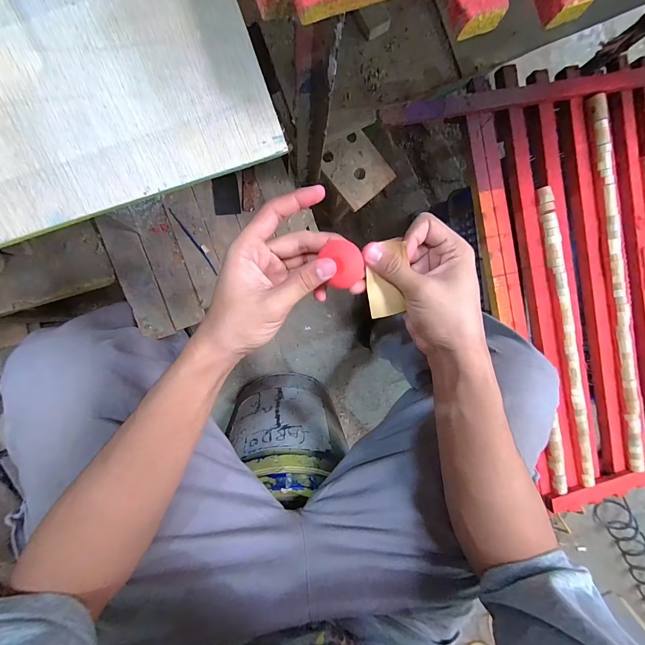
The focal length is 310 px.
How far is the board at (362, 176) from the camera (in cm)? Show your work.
Endpoints: (325, 142), (372, 199)
Actual size ≈ 11.8 cm
Size in pixels = √((372 - 325)² + (199 - 142)²) = 74 px
Depth = focal length × actual size / size in pixels = 310 × 11.8 / 74 = 49.4 cm
